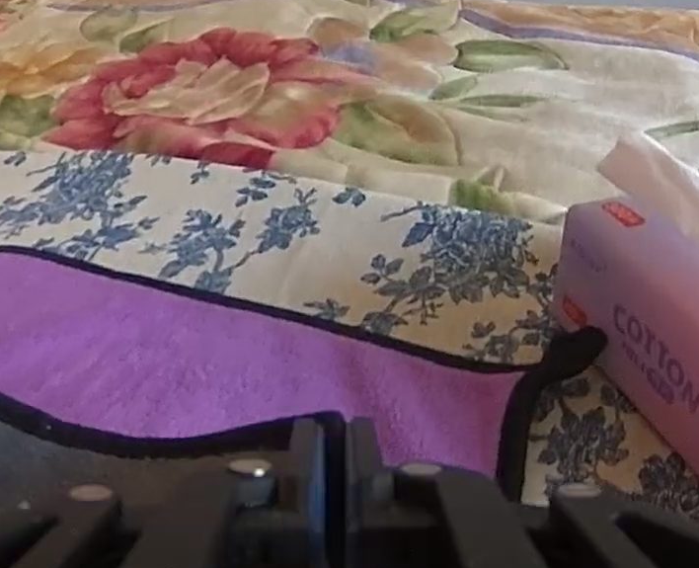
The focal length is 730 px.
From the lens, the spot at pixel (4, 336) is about 29.0 cm away.
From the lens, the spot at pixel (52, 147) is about 47.0 cm away.
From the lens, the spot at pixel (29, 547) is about 7.5 cm away.
